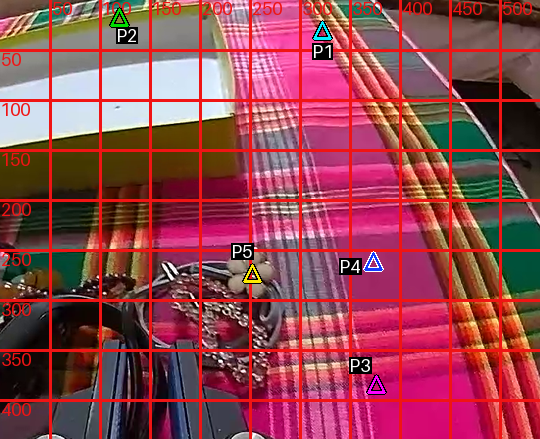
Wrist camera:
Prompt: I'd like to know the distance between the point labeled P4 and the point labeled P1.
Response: Roughly 218 millimeters

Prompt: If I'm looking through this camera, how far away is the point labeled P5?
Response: Roughly 159 millimeters

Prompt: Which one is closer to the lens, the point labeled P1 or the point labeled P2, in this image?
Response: The point labeled P2

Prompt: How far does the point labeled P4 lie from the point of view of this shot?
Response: Roughly 183 millimeters

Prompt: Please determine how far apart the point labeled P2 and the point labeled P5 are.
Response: Roughly 226 millimeters

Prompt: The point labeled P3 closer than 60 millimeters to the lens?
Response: No

